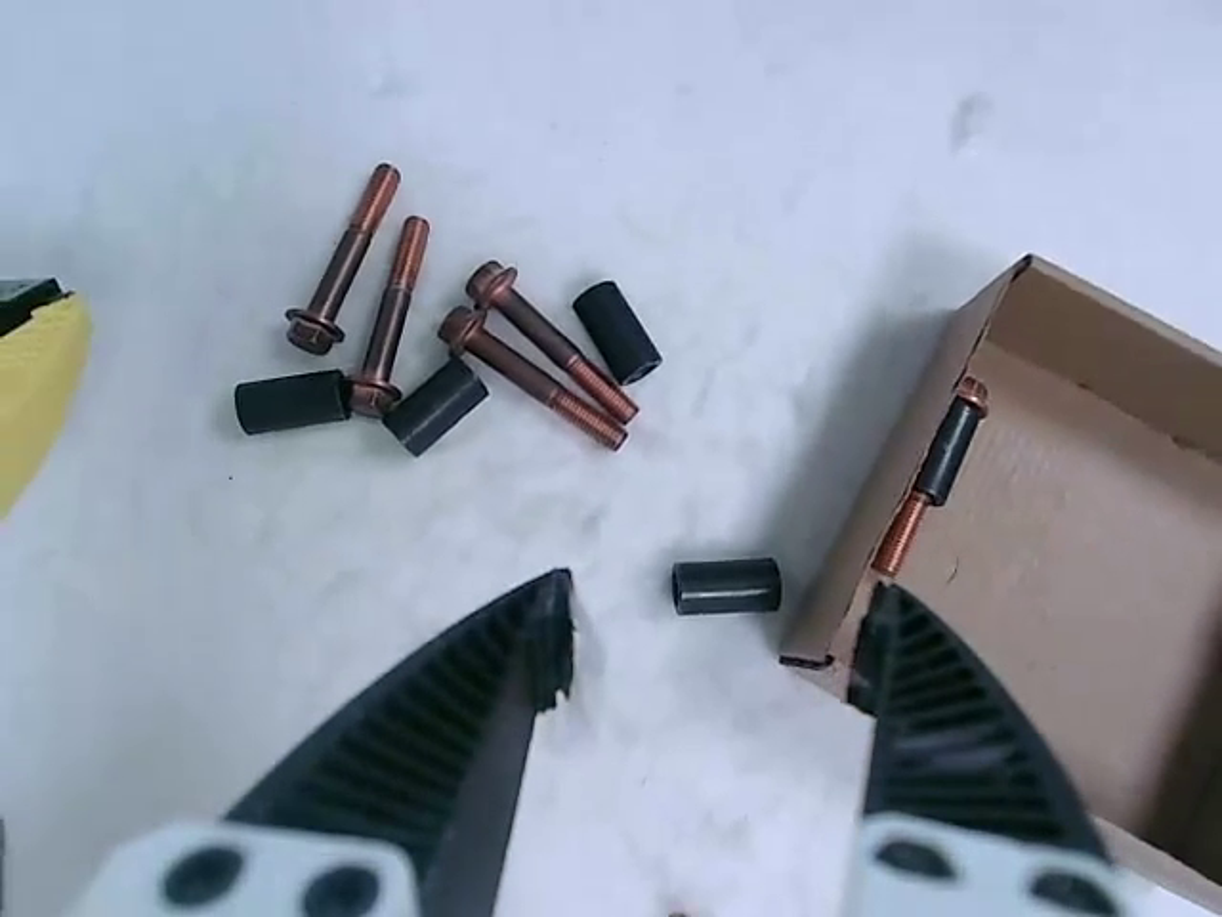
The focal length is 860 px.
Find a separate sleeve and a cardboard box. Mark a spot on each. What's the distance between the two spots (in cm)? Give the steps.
Separate sleeve: at (724, 585), depth ≈ 28.1 cm
Cardboard box: at (1070, 574), depth ≈ 30.3 cm
Gap across the image ≈ 12.3 cm
Depth gap = 30.3 - 28.1 = 2.2 cm
Total distance = √(gap across the image² + depth gap²) = √(12.3² + 2.2²) = 12.5 cm
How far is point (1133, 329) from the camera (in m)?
0.276
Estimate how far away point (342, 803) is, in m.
0.085
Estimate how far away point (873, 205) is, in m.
0.328
